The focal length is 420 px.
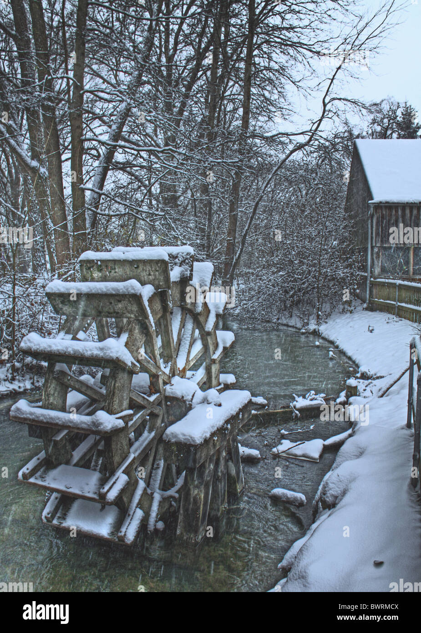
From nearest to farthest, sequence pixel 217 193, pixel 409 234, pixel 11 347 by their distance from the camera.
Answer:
pixel 11 347 → pixel 217 193 → pixel 409 234

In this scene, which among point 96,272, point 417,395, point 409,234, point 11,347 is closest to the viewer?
point 417,395

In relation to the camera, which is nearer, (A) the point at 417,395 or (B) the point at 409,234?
(A) the point at 417,395

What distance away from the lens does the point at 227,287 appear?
14344mm

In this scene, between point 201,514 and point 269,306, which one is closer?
point 201,514

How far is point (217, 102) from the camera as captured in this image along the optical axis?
15.4 metres

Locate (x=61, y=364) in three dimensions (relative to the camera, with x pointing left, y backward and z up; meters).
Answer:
(1.40, -3.96, -0.45)

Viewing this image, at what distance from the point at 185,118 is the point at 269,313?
8943 millimetres

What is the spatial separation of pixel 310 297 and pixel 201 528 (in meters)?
13.8

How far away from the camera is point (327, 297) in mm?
16359

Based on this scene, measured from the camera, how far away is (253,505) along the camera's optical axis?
15.6 ft

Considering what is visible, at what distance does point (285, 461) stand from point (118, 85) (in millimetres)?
8600

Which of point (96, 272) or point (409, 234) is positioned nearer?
point (96, 272)

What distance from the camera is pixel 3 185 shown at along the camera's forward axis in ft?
57.7

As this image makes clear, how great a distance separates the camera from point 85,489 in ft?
11.6

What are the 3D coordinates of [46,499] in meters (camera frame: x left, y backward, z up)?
(1.93, -4.96, -2.15)

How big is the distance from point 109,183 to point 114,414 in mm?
9036

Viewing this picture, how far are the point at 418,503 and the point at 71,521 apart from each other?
287 centimetres

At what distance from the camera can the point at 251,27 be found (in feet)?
46.6

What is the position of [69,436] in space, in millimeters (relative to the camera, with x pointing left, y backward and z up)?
(1418, -4258, -1210)

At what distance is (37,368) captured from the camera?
8938mm

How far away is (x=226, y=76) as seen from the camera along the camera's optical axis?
1530 centimetres

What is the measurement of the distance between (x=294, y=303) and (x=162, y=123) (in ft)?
31.1
